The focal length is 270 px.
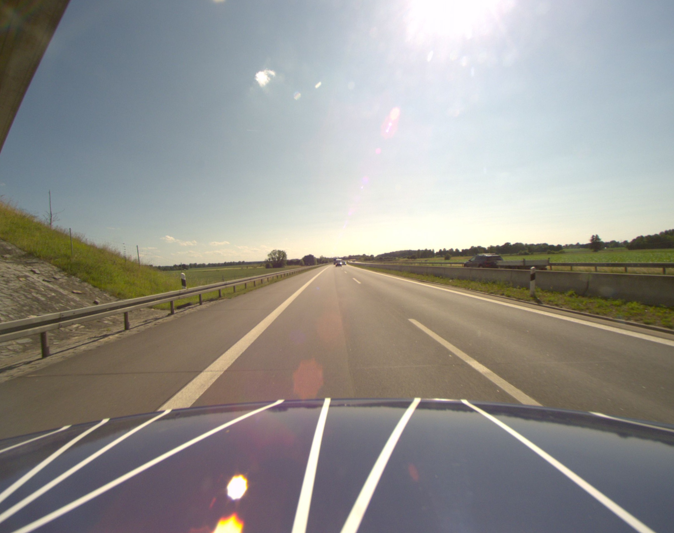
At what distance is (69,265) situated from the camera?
1261cm

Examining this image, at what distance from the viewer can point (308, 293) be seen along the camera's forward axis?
1392 cm

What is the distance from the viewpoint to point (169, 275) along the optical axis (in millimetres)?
18288

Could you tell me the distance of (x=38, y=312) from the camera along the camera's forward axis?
8826 millimetres

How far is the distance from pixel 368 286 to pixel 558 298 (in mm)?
9587

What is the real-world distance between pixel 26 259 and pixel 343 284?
16.7 m

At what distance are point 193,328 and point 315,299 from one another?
226 inches

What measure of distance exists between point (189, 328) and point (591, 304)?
11.5 meters

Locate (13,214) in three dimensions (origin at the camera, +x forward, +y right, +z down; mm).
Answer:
(14653, -18685, -3007)

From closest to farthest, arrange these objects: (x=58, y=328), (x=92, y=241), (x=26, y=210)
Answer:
1. (x=58, y=328)
2. (x=92, y=241)
3. (x=26, y=210)

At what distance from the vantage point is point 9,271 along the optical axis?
10.4 metres

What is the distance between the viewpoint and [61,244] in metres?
14.1

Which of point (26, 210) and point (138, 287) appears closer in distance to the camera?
point (138, 287)

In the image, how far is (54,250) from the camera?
13193 millimetres

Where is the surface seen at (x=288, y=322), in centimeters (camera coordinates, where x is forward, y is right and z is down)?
(743, -139, 157)

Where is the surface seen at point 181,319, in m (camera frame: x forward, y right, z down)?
(8.55, -5.13, 1.73)

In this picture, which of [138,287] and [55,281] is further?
[138,287]

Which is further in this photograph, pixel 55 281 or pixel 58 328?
pixel 55 281

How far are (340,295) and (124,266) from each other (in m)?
13.2

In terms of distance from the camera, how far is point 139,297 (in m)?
12.8

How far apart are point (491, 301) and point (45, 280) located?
61.2ft

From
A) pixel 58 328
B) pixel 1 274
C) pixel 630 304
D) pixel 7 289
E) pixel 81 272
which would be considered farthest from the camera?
pixel 81 272

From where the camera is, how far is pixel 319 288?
1642 cm
